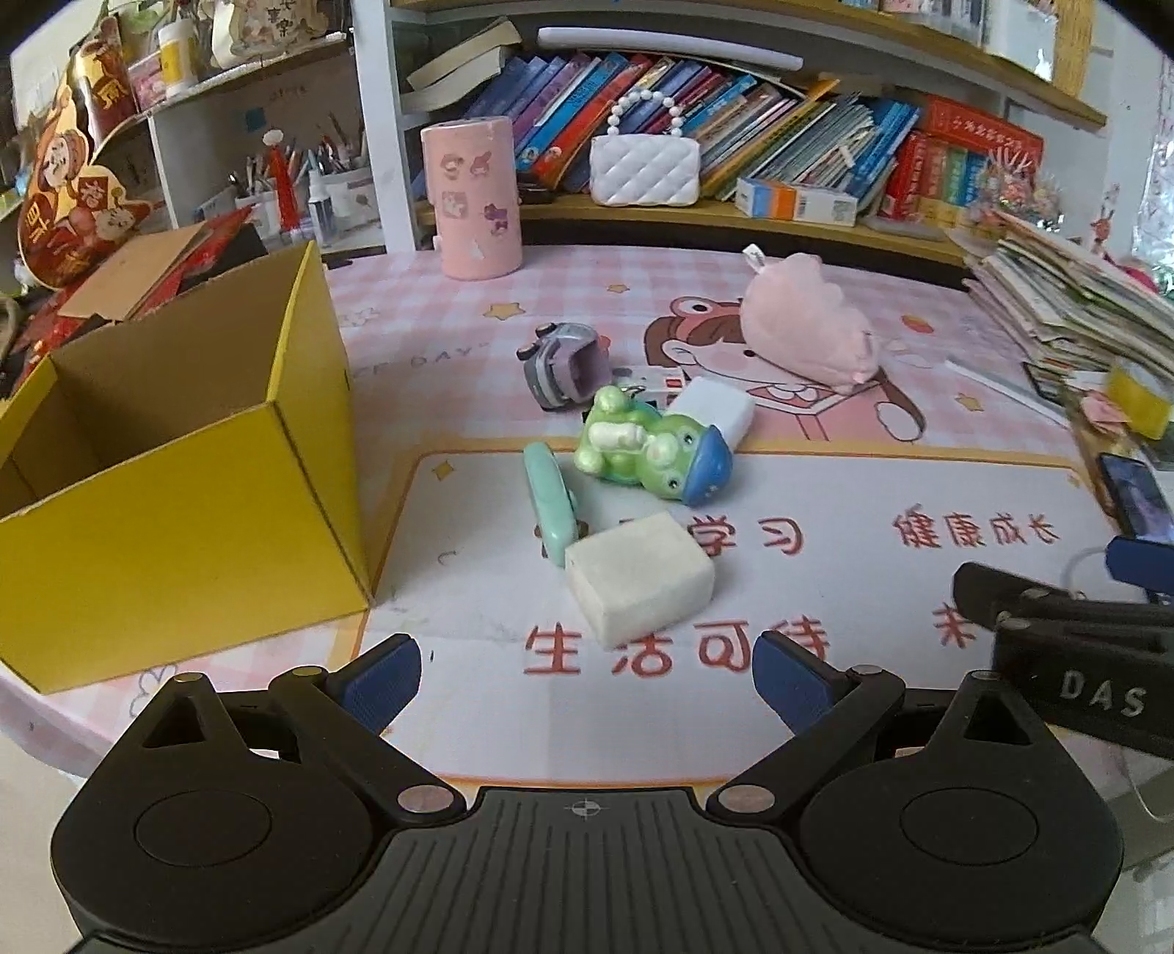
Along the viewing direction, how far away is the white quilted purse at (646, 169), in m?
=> Approximately 0.531 meters
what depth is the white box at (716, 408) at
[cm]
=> Approximately 30.8 centimeters
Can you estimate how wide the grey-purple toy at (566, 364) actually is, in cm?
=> Approximately 5.2 centimeters
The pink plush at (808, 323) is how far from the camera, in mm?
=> Approximately 342 millimeters
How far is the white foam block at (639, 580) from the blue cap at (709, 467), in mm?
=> Approximately 77 millimeters
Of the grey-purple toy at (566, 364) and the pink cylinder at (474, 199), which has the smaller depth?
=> The grey-purple toy
